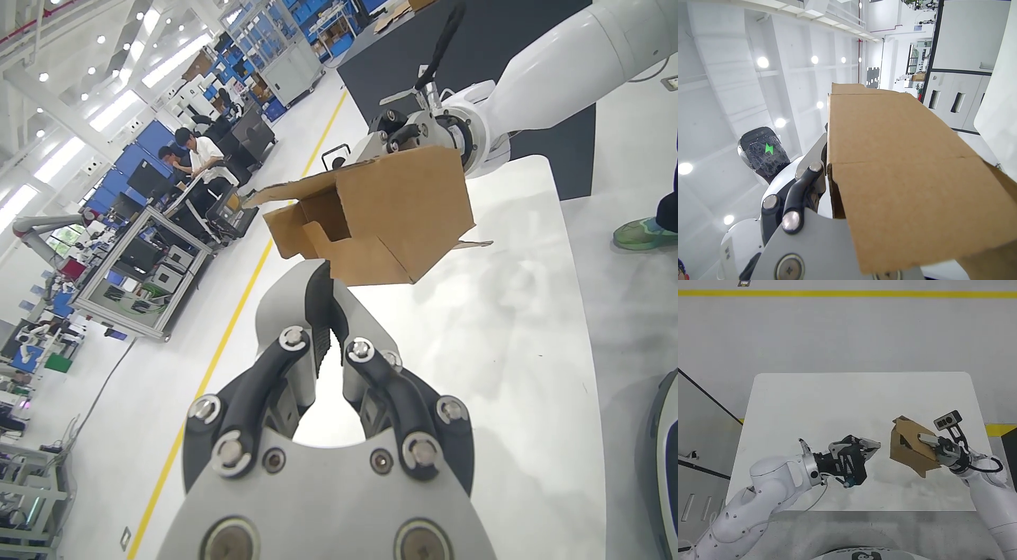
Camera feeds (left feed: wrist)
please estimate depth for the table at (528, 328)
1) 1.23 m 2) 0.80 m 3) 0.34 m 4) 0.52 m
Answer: 3
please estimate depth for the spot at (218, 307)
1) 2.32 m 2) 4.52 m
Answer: 1
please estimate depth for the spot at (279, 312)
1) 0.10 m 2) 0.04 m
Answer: 1
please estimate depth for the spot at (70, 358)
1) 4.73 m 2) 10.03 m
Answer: 1
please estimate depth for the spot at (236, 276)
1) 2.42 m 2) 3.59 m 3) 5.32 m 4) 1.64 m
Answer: 1
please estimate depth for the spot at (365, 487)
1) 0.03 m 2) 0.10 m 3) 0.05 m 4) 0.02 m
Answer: 3
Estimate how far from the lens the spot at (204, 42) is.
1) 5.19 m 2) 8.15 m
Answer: 1
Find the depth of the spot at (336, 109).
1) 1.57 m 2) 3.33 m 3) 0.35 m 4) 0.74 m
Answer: 2
